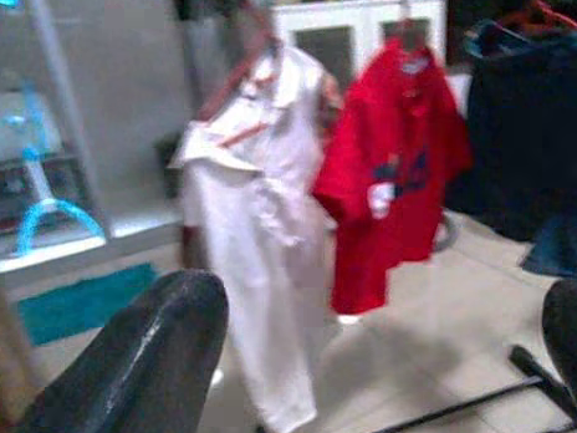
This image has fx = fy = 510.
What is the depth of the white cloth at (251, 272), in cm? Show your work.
Actual size: about 46.2 cm
Edge pixels: (246, 81), (256, 407)
Size in the image = sqrt((256 - 246)^2 + (407 - 81)^2) = 326 px
Depth = focal length * actual size / size in the image = 510 * 46.2 / 326 = 72.3 cm
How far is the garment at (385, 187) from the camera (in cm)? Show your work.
Actual size: about 42.5 cm
Edge pixels: (338, 311), (434, 61)
Size in the image = sqrt((434 - 338)^2 + (311 - 61)^2) = 268 px
Depth = focal length * actual size / size in the image = 510 * 42.5 / 268 = 80.9 cm
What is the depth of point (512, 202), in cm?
87.1
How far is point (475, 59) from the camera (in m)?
0.83
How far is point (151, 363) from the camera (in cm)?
7.0
